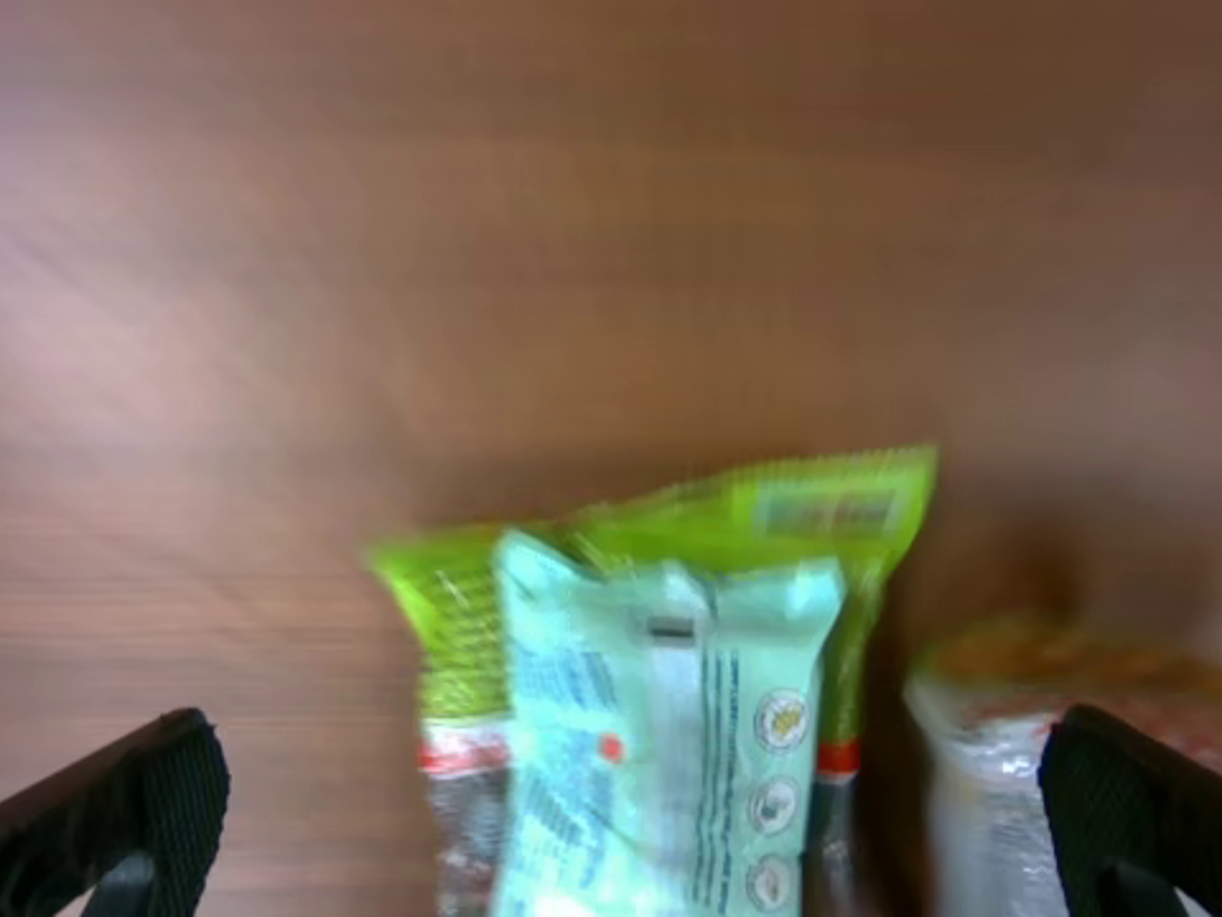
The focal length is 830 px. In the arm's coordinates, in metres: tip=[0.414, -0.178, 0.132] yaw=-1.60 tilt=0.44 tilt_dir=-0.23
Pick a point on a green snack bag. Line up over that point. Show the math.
Green snack bag: at (663, 658)
Going straight down, the gripper lands at: (594, 585)
Offset right in the image ≈ 0.017 m
Offset up in the image ≈ -0.018 m
Image right, in the arm's axes = (cos(yaw), sin(yaw)) = (cos(-1.60), sin(-1.60)) = (-0.029, -1.000)
Image up, in the arm's axes = (-sin(yaw), cos(yaw)) = (1.000, -0.029)
Move = offset right × image right + offset up × image up = 0.017 × (-0.029, -1.000) + (-0.018) × (1.000, -0.029) = (-0.018, -0.016) m
Goal = tip + move = (0.414, -0.178) + (-0.018, -0.016) = (0.396, -0.194) m
Length of the move = √((-0.018)² + (-0.016)²) = 0.024 m
Lined up already (within 0.02 m)? 0.024 ≥ 0.02, so no
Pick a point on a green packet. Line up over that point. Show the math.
Green packet: at (793, 510)
Going straight down, the gripper lands at: (594, 585)
Offset right in the image ≈ 0.053 m
Offset up in the image ≈ 0.018 m
Image right, in the arm's axes = (cos(yaw), sin(yaw)) = (cos(-1.60), sin(-1.60)) = (-0.029, -1.000)
Image up, in the arm's axes = (-sin(yaw), cos(yaw)) = (1.000, -0.029)
Move = offset right × image right + offset up × image up = 0.053 × (-0.029, -1.000) + 0.018 × (1.000, -0.029) = (0.016, -0.054) m
Goal = tip + move = (0.414, -0.178) + (0.016, -0.054) = (0.430, -0.232) m
Length of the move = √(0.016² + (-0.054)²) = 0.056 m
Lined up already (within 0.02 m)? 0.056 ≥ 0.02, so no
